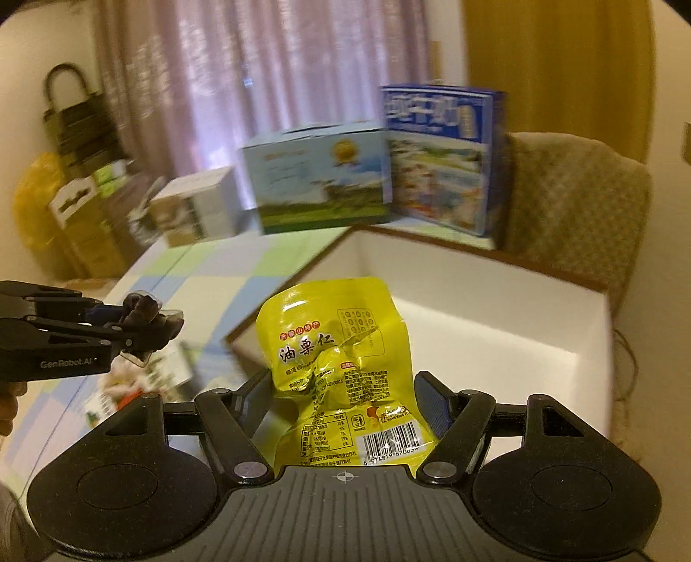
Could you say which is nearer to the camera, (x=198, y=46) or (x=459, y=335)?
(x=459, y=335)

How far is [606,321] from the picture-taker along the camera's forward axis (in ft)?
0.839

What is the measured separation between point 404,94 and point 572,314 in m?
0.465

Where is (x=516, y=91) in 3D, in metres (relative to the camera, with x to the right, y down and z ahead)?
(0.354, -0.428, 0.495)

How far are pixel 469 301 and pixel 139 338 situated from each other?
0.373 meters

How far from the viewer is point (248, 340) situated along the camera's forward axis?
30.9 centimetres

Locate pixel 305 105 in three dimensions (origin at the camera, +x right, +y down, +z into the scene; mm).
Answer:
(-186, -918, 1329)

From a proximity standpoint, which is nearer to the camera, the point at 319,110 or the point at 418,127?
the point at 418,127

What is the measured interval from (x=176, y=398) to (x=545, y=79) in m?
0.860

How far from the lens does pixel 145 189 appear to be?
127.2 cm

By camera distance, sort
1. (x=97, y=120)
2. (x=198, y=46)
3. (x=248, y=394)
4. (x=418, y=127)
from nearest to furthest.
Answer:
(x=248, y=394), (x=418, y=127), (x=198, y=46), (x=97, y=120)

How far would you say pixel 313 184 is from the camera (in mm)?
603

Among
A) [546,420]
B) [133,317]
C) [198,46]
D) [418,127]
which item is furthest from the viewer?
[198,46]

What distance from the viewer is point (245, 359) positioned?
0.269 meters

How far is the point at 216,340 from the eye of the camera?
17.99 inches

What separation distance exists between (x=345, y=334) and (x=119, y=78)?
2180mm

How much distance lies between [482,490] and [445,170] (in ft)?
1.938

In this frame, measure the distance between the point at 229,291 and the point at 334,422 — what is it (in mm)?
475

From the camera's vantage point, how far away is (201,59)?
1170 mm

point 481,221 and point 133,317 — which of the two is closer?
point 133,317

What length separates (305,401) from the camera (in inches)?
4.99

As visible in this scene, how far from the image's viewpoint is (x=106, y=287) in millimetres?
1132

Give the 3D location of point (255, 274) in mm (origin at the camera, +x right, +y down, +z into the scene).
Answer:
(-162, -45, 573)
